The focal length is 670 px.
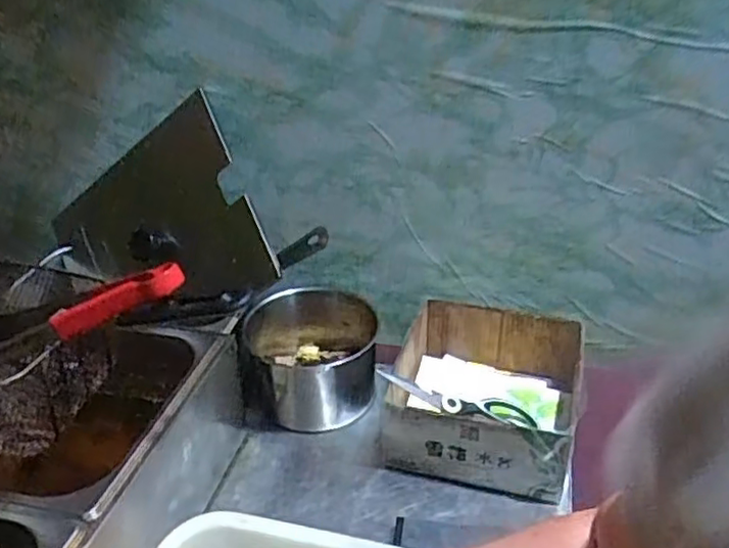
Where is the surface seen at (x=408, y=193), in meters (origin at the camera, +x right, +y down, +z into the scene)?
(0.055, -0.100, 0.839)

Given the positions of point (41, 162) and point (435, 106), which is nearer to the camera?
point (435, 106)

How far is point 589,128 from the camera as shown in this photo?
2.391 ft

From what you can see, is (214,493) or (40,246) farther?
(40,246)

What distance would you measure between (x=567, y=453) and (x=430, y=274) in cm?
30.2

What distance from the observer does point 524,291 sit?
33.92 inches

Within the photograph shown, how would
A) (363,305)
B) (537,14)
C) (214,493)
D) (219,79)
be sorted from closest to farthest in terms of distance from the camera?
(537,14), (214,493), (219,79), (363,305)

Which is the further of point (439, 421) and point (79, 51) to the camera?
point (79, 51)

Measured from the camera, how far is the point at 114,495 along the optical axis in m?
0.57

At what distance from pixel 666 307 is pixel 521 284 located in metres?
0.17

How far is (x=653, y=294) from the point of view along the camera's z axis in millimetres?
808

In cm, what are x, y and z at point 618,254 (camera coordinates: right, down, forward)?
(30.3, -2.4, 80.4)

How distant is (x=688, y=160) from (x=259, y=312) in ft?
1.86

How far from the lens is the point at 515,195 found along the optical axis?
806 millimetres

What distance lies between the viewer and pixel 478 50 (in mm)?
731

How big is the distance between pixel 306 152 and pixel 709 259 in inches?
19.63

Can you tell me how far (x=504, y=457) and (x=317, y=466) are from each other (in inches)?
8.87

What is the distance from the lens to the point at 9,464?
67.4 centimetres

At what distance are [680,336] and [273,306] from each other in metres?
0.52

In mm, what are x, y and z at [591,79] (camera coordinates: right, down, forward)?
(238, -203, 704)

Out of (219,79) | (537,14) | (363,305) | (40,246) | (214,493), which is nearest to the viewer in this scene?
(537,14)

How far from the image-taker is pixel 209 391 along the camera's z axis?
83.2 cm

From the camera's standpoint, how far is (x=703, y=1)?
63.9 centimetres
